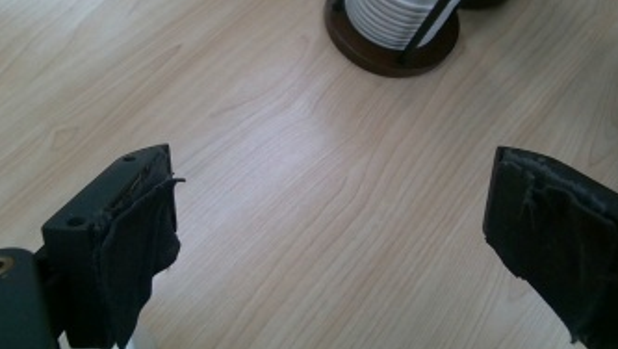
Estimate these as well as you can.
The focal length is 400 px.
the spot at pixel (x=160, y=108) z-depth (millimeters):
267
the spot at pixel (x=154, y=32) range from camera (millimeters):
286
